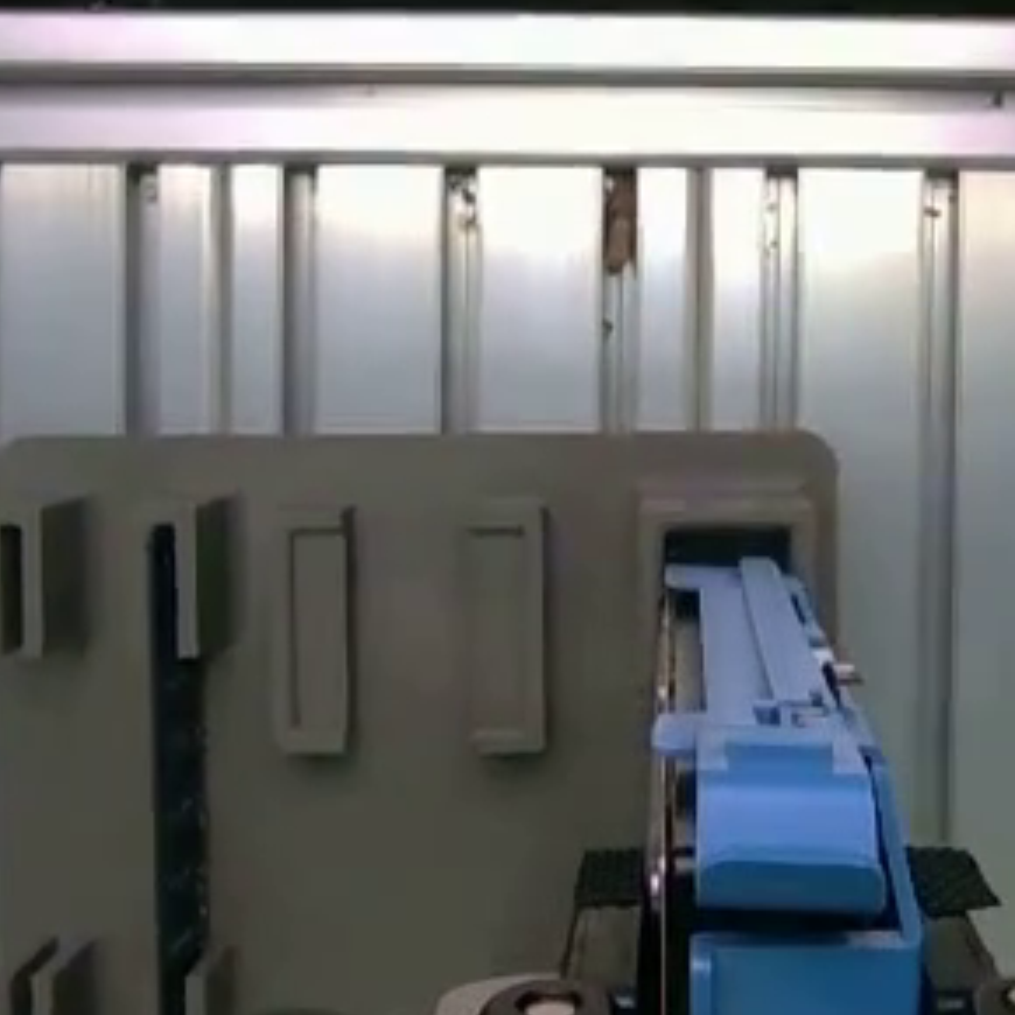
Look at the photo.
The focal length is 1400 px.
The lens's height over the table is 34.5 cm.
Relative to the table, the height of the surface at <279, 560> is 1.7 cm.
